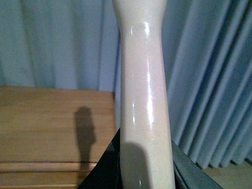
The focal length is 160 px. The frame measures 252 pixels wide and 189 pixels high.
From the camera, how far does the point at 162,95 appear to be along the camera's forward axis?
0.077 m

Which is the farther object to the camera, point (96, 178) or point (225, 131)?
point (225, 131)

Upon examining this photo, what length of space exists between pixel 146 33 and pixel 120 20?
18 millimetres

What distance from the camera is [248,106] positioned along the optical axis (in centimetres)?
78.6

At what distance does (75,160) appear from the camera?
0.380 m

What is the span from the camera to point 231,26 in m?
0.597

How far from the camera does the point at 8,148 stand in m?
0.383

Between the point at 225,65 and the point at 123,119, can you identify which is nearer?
the point at 123,119

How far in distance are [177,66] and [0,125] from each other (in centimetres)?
65.7

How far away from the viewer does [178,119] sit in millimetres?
820

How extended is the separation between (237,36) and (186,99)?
327mm

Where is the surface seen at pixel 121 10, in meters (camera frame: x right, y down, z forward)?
(-0.003, -0.048, 0.088)

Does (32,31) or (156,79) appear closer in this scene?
(156,79)

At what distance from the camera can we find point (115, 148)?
0.254ft

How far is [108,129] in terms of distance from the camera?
1.611 ft

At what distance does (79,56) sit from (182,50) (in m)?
0.425

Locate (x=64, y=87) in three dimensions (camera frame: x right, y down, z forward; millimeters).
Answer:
(-275, -41, 699)

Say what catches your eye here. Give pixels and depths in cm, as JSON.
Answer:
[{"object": "beige brush handle", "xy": [143, 90], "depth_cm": 7.4}]
